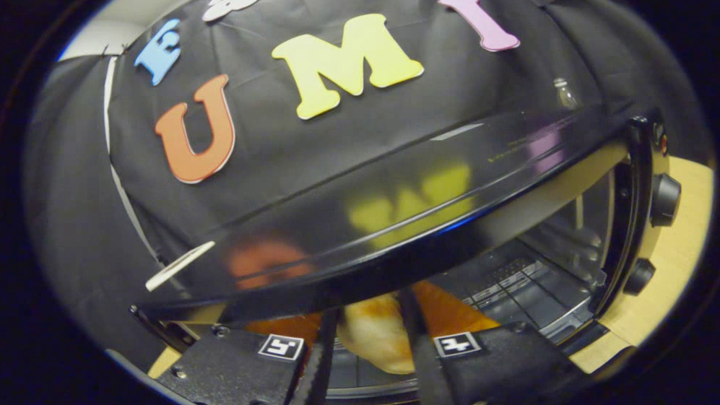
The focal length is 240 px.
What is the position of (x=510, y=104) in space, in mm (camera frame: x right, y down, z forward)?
(420, -302, 484)

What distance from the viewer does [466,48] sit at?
1.480ft

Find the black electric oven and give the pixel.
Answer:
(408, 211)

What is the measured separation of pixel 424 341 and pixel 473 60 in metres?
0.69

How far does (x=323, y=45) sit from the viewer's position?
48.4 centimetres

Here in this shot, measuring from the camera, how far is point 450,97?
0.49 m

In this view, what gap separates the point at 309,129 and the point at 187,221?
19.34 inches

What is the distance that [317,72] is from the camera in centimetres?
50.1

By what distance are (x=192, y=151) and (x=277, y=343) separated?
682 millimetres

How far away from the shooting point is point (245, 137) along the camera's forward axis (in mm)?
528

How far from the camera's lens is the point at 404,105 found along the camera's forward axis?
510 mm

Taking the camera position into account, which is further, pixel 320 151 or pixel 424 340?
pixel 320 151

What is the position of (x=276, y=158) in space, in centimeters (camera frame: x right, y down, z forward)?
(-20.9, -12.2, 54.2)

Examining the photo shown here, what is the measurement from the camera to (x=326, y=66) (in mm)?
498

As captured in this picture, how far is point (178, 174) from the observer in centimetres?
53.3

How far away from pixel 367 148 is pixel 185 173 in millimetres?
540

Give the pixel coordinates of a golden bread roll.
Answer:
(375, 331)

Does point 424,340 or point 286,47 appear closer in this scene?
point 424,340
